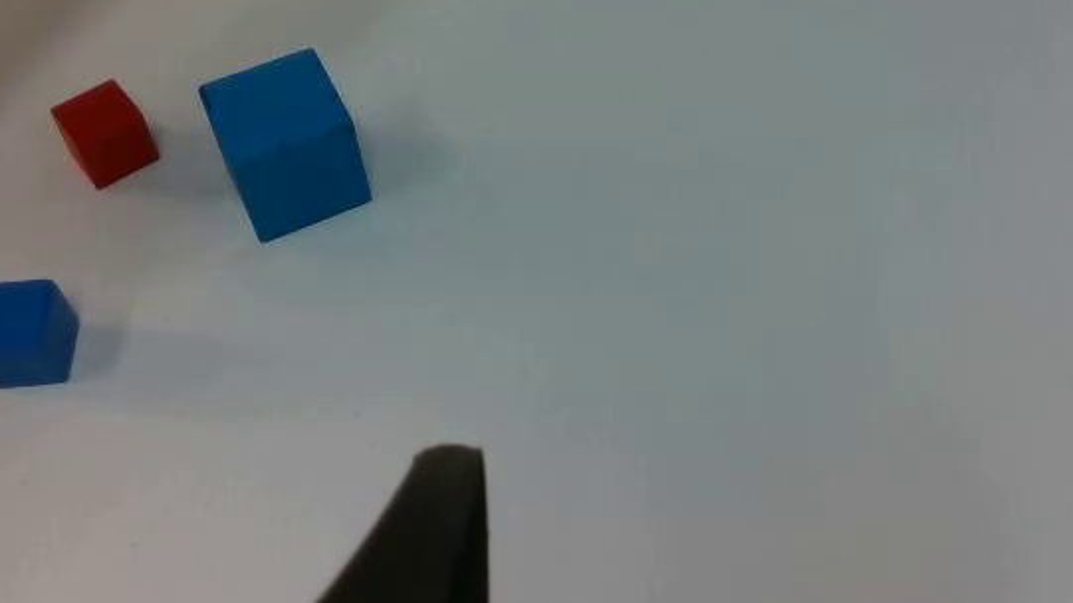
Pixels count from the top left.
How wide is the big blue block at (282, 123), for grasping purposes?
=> 0.050m
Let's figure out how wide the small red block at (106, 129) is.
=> 0.030m
